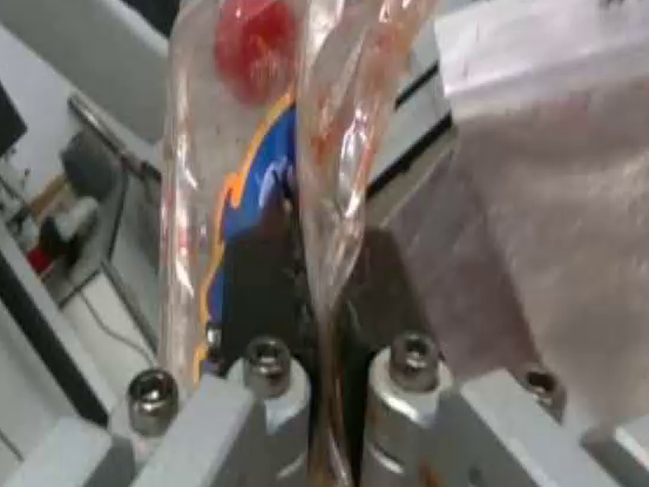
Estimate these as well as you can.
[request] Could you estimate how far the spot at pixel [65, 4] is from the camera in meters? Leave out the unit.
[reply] 1.25
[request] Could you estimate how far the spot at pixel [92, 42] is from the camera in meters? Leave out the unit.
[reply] 1.37
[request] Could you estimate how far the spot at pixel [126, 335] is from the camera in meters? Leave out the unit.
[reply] 1.73
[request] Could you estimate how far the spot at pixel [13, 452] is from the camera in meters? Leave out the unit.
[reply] 1.05
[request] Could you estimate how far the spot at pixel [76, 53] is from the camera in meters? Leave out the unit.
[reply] 1.43
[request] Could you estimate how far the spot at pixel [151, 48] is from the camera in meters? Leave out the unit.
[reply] 1.36
